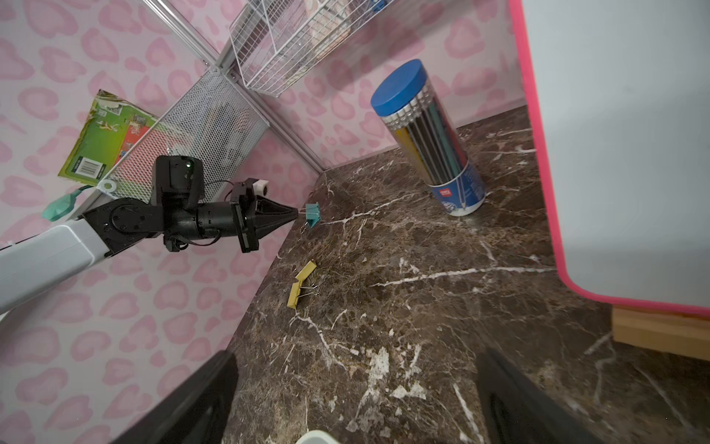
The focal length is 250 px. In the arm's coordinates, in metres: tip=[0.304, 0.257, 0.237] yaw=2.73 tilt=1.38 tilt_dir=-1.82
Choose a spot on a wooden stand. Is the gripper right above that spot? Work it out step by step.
Wooden stand: pixel (644, 332)
Going straight down, the gripper lands: below the picture
Error right in the picture ≈ 0.112 m
Error up in the picture ≈ 0.043 m
Picture right, in the arm's axes = (cos(yaw), sin(yaw)) = (cos(2.73), sin(2.73)) = (-0.916, 0.400)
Picture up, in the arm's axes = (-sin(yaw), cos(yaw)) = (-0.400, -0.916)
Move = error right * picture right + error up * picture up = 0.112 * (-0.916, 0.400) + 0.043 * (-0.400, -0.916) = (-0.120, 0.005) m
New position = tip + move = (0.304, 0.257) + (-0.120, 0.005) = (0.184, 0.262) m
Length of the move = sqrt((-0.120)^2 + 0.005^2) = 0.120 m
Lined up (within 0.02 m)? 0.120 >= 0.02, so no
